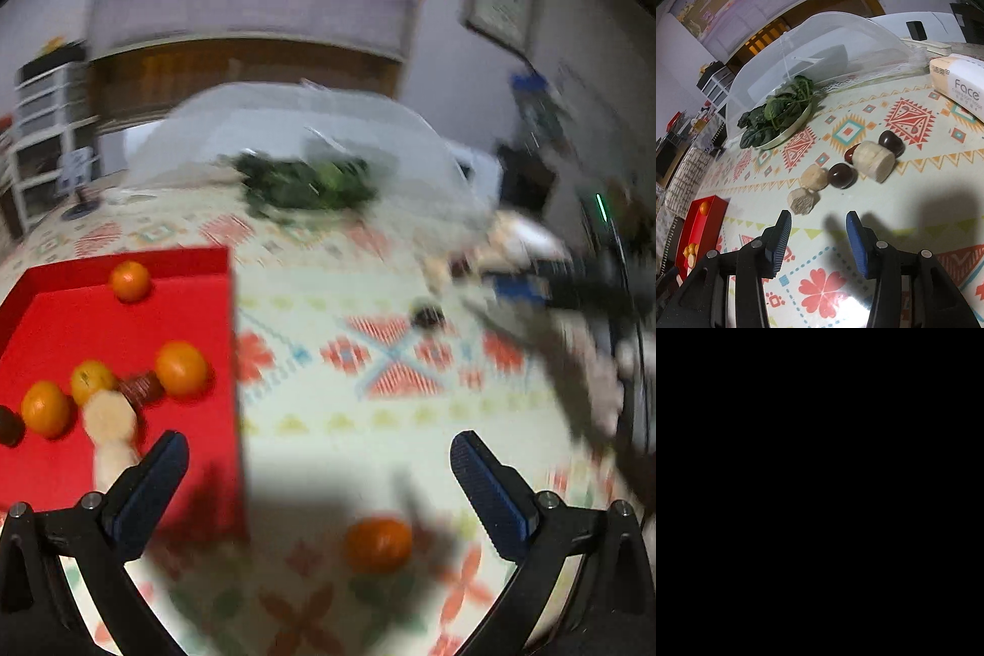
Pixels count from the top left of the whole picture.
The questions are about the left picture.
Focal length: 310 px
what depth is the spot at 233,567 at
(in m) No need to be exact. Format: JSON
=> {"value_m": 0.11}
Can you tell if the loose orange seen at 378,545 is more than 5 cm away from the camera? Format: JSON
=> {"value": true}
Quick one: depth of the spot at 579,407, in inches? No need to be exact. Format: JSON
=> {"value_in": 9}
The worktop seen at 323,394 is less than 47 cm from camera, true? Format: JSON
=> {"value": true}
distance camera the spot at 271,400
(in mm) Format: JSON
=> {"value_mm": 194}
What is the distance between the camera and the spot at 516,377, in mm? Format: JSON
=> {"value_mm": 249}
